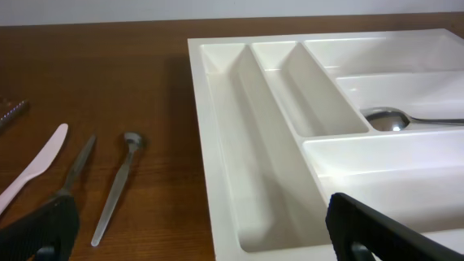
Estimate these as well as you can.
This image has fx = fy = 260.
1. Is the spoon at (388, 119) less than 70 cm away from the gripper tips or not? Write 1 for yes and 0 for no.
1
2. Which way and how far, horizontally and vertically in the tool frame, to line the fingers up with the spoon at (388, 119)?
right 22.9 cm, then down 7.6 cm
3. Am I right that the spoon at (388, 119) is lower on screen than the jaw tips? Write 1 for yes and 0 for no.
0
